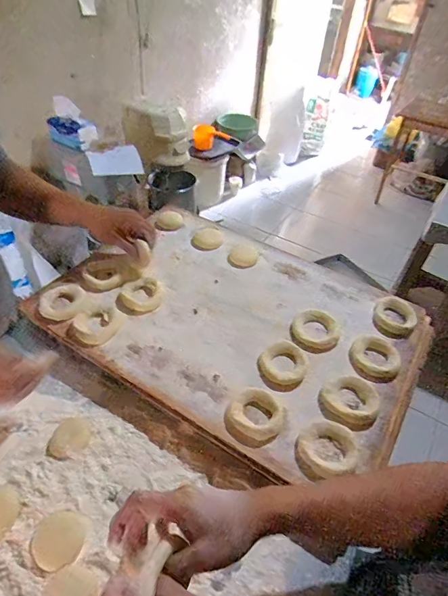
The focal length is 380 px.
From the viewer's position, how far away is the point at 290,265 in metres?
0.792

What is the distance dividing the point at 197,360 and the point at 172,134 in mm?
1534

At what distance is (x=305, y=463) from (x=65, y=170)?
5.530ft

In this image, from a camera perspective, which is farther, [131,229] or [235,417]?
[131,229]

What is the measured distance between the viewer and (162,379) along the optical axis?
58.1cm

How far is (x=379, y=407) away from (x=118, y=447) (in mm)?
382

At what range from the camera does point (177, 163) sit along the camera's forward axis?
6.501ft

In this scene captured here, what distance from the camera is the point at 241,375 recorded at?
58.9 centimetres

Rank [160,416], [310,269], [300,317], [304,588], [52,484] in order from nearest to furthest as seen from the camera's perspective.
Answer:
[304,588]
[52,484]
[160,416]
[300,317]
[310,269]

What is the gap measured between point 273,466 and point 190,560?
7.19 inches

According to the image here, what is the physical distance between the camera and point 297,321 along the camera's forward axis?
677mm

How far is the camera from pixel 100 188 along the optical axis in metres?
1.754

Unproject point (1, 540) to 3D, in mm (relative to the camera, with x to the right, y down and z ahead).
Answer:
(-261, 285, 450)

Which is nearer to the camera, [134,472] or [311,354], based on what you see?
[134,472]

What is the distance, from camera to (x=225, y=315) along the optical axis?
2.269ft

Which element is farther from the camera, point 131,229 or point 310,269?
point 310,269

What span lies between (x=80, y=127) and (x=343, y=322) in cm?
142.2

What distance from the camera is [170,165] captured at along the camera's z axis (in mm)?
1981

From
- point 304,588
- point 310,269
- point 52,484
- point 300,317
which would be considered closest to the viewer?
point 304,588

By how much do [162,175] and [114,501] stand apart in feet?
5.860

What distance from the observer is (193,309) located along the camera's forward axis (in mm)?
694

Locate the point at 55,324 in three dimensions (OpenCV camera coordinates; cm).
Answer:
(-28.9, 4.5, 65.8)

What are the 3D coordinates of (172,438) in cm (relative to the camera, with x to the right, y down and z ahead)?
(-7.4, 20.5, 55.7)
